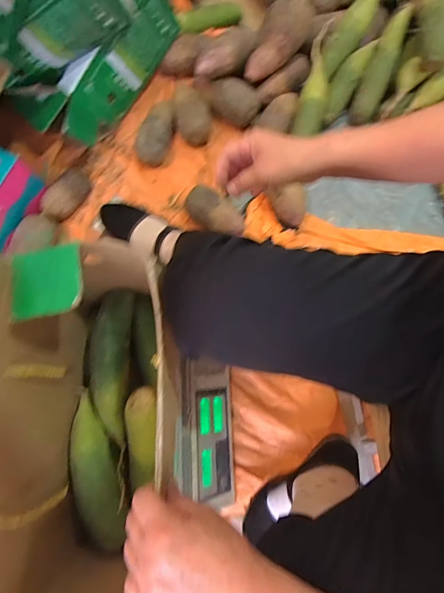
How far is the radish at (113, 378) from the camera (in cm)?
48.1
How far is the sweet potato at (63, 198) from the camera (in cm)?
70.9
